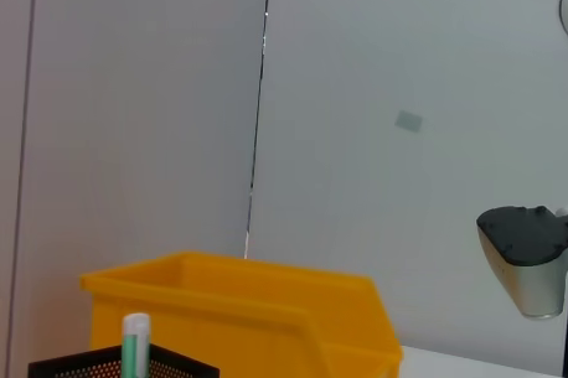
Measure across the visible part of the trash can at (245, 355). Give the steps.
Physical size ≈ 23.9 cm
Edge pixels: (92, 333), (399, 377)
Apparent size = √((399 - 92)² + (377 - 333)²) = 310 px
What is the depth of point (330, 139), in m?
0.925
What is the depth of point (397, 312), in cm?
90.4
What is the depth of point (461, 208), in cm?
88.0
